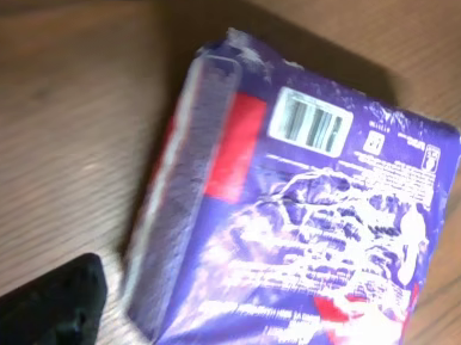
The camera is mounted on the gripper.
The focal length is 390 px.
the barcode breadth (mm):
18
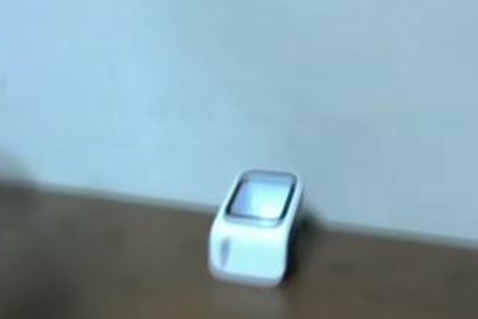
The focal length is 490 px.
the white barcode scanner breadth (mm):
90
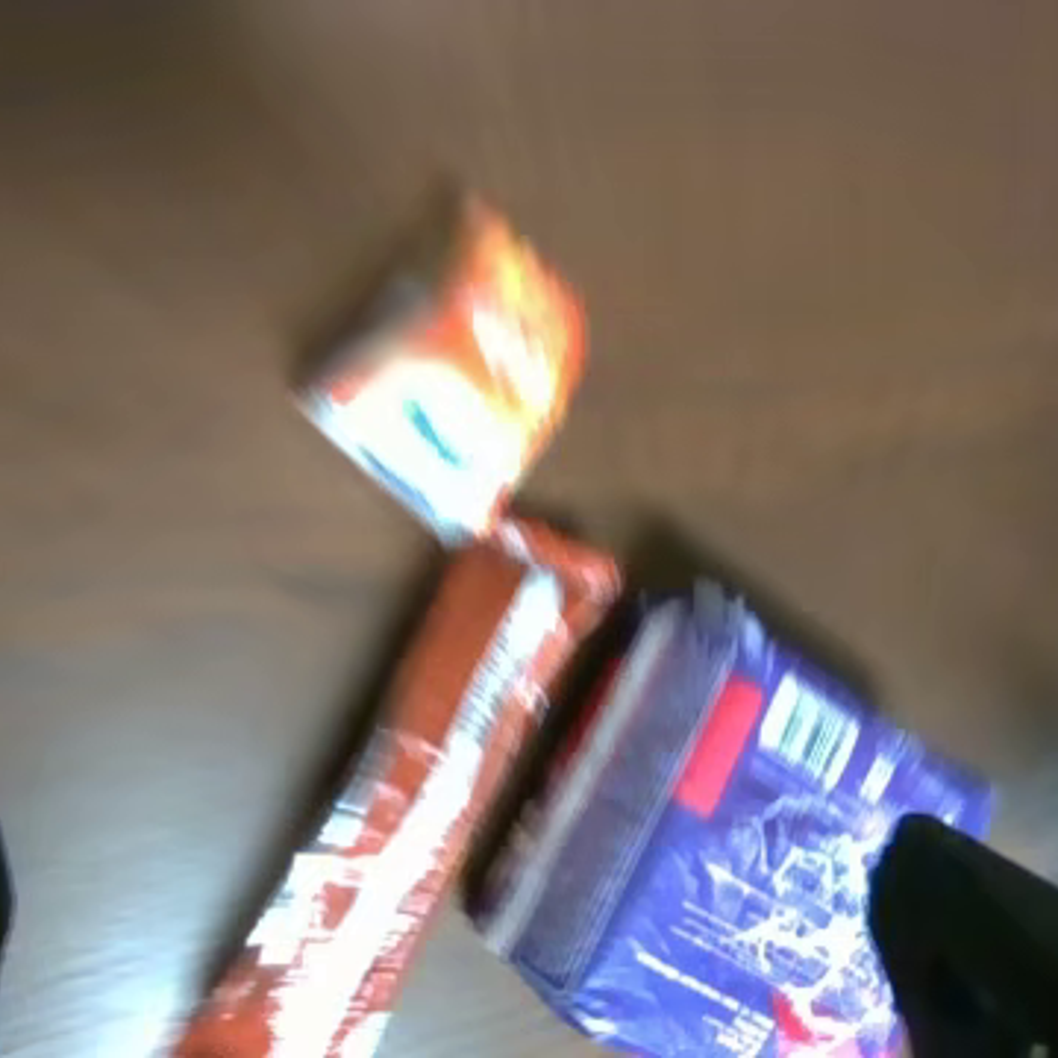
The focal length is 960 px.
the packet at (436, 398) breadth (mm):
74
